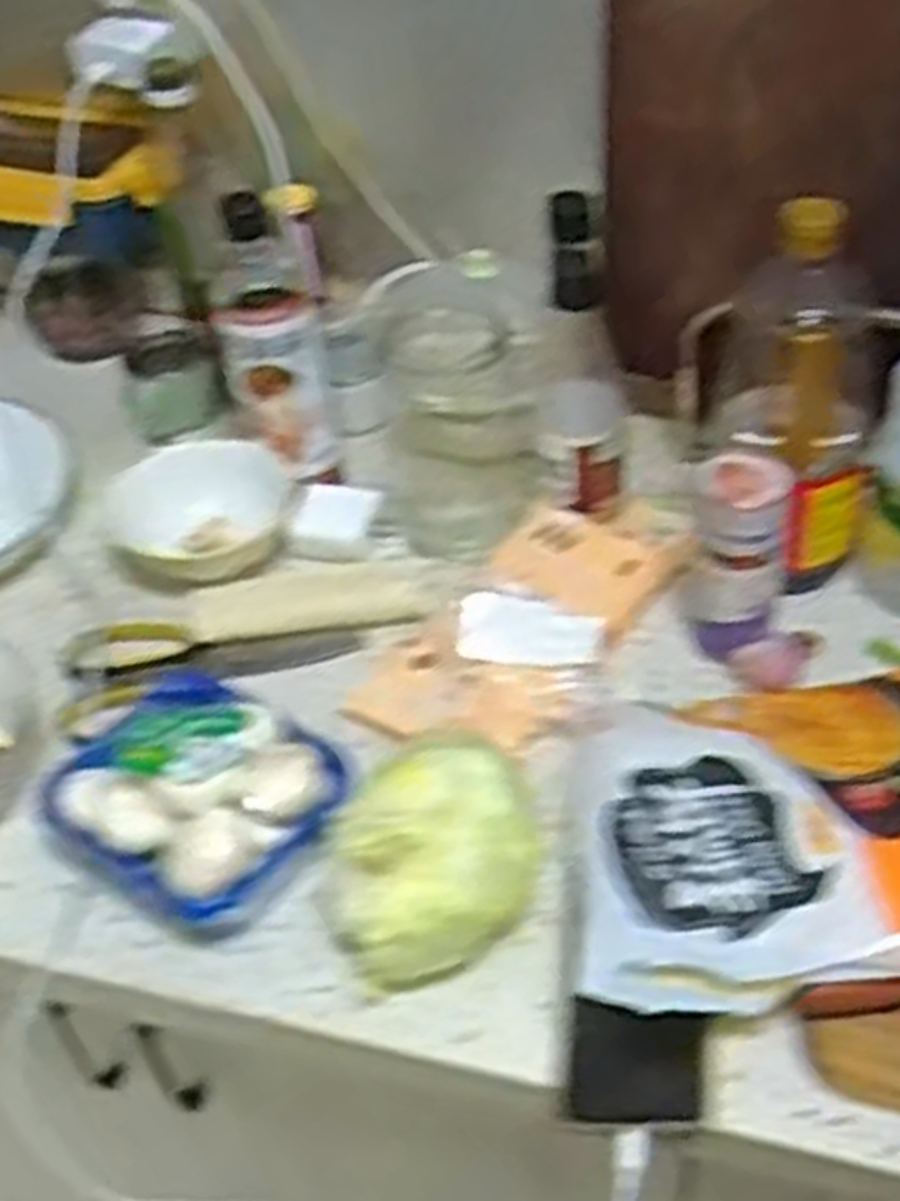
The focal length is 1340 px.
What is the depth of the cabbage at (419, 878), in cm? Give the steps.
Edges: (436, 733), (436, 981)
True span: about 13.1 cm
Span in pixels = 981 - 733 = 248 px
Distance from the camera = focal length * true span / span in pixels = 1340 * 13.1 / 248 = 70.8 cm
